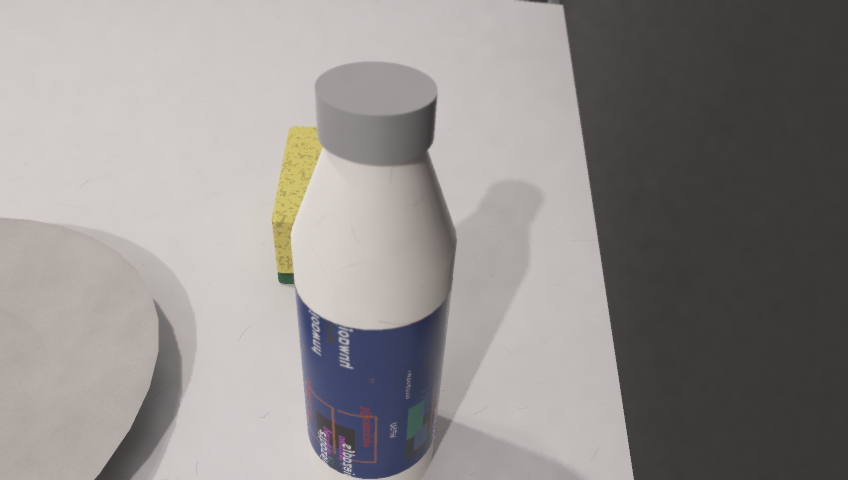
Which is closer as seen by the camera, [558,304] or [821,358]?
[821,358]

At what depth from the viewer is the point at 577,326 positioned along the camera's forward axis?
308 millimetres

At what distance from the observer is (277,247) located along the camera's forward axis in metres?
0.303

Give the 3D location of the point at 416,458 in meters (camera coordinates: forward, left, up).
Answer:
(0.227, 0.003, -0.077)

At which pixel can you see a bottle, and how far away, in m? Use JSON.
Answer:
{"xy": [373, 275], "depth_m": 0.166}

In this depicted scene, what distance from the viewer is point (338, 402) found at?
20.0 centimetres

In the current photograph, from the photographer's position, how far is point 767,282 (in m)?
0.159

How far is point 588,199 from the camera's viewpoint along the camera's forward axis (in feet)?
1.289

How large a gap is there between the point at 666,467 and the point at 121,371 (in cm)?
20.4

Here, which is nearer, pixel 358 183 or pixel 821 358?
pixel 821 358

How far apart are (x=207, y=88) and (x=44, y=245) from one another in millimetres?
207

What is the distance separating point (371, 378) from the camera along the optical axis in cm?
19.0

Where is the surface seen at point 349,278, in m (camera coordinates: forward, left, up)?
(0.167, 0.019, -0.010)

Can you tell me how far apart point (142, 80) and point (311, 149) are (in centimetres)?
21.8

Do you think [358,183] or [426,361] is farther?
[426,361]

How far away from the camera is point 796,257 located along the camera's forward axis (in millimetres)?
147

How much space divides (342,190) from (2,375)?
0.193 m

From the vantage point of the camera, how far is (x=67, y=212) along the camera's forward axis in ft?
1.159
